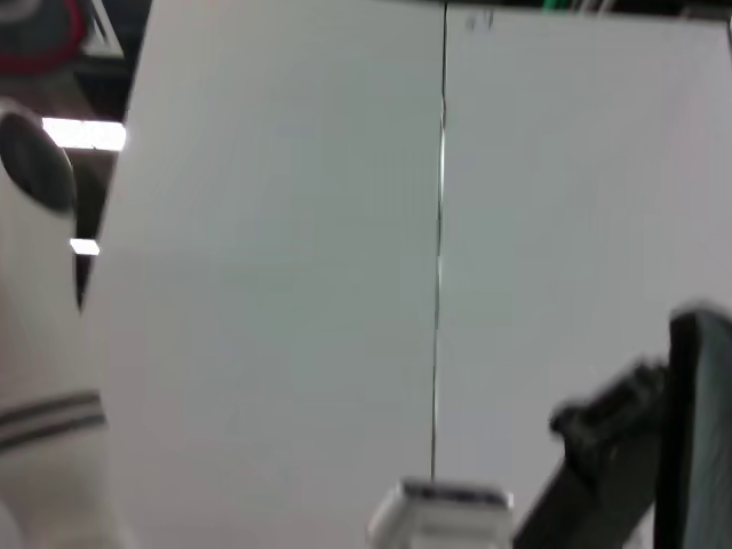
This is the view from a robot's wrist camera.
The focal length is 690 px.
Q: Let me know whether the spot at pixel (284, 176) is farther from the camera than 0.4m.
[a] Yes
[b] No
A: [a]
Q: What is the distance between the camera and the spot at pixel (238, 109)?
[a] 0.197m
[b] 0.872m
[c] 0.093m
[d] 0.414m
A: [b]
Q: Which is nearest the camera out of the spot at pixel (57, 474) and the spot at pixel (512, 437)?
[a] the spot at pixel (512, 437)
[b] the spot at pixel (57, 474)
A: [b]
Q: Can you estimate how far the spot at pixel (201, 440) is from the spot at pixel (284, 176)?
[a] 0.321m
[b] 1.380m
[c] 0.666m
A: [a]
Q: In this image, which is closer: the spot at pixel (151, 452) or the spot at pixel (643, 62)?
[a] the spot at pixel (643, 62)
[b] the spot at pixel (151, 452)
A: [b]
Q: how far away is the spot at pixel (151, 452) from the spot at pixel (512, 437)
[a] 0.371m
[b] 0.208m
A: [a]
Q: I want to know how far the spot at pixel (643, 62) is from the spot at pixel (57, 474).
[a] 0.580m
[b] 0.398m
[c] 0.845m
A: [c]
